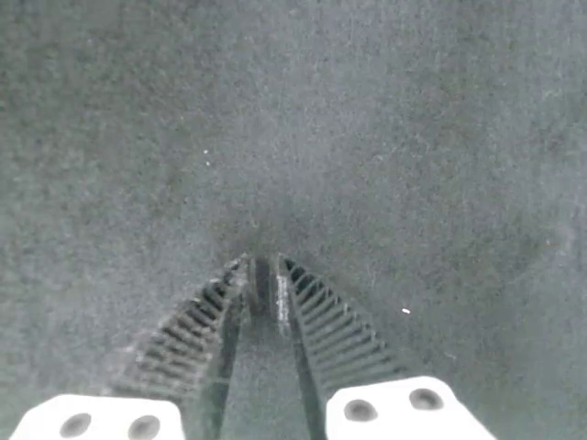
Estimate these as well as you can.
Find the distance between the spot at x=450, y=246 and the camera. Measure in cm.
13.8 centimeters
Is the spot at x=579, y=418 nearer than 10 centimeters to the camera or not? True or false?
false
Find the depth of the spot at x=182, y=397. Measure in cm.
7.7 centimeters
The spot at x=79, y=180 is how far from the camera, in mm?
117 millimeters
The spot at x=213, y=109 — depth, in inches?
4.8 inches
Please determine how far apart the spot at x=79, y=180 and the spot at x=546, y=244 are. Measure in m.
0.151 meters
